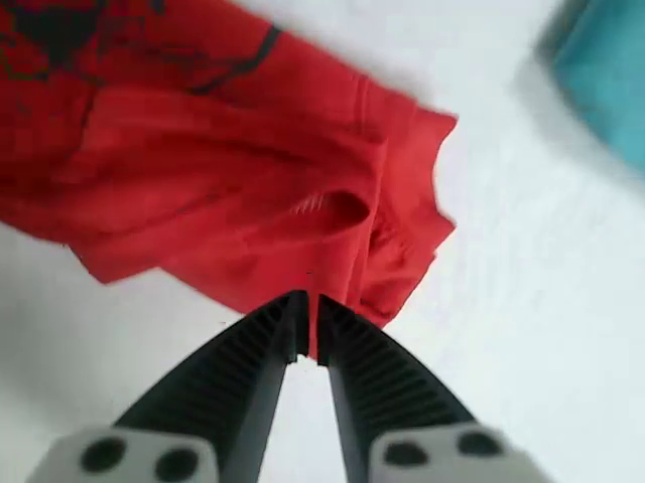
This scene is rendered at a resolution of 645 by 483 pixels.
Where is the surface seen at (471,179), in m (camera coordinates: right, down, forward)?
(0.057, -0.026, 0.188)

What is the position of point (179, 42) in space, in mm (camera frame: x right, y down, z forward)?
(-55, -71, 163)

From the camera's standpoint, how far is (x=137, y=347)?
8.40 inches

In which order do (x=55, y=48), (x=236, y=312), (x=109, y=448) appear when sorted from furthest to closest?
(x=236, y=312), (x=55, y=48), (x=109, y=448)

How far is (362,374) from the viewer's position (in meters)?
0.097

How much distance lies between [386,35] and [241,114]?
6.2 centimetres

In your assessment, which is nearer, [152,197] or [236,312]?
[152,197]

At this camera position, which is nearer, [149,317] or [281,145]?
[281,145]

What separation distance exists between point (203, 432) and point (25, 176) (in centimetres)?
14.3

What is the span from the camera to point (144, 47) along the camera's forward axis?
164mm

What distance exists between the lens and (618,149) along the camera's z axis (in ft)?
0.552

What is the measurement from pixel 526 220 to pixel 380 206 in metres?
0.065

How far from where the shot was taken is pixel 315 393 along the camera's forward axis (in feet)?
0.732

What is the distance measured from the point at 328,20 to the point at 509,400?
192 mm

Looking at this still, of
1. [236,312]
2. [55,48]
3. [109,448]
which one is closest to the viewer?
[109,448]

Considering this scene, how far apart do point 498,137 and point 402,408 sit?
0.433 feet

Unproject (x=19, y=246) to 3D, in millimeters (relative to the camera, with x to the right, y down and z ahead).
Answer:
(-134, 2, 195)

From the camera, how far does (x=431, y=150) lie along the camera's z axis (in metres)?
0.177

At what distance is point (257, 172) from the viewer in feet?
0.568

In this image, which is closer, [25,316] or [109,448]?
[109,448]

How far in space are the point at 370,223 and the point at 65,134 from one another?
0.390 ft

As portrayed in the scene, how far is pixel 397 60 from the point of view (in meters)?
0.174

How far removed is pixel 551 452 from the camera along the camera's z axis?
237 millimetres
